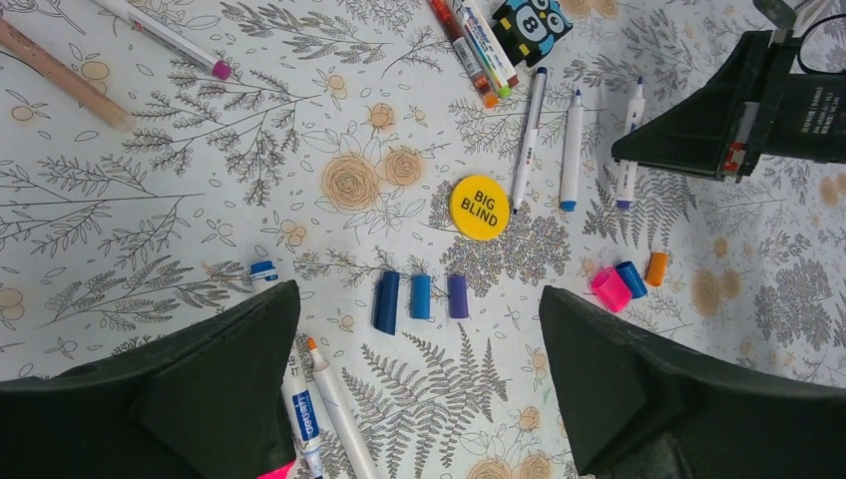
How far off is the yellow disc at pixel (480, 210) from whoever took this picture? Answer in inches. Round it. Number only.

13

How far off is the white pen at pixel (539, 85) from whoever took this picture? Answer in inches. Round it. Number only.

14

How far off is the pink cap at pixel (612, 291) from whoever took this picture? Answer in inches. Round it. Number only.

14

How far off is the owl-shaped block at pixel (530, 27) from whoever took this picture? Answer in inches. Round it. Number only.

14

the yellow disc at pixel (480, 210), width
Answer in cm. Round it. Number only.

5

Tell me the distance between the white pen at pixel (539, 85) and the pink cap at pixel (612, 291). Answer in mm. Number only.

183

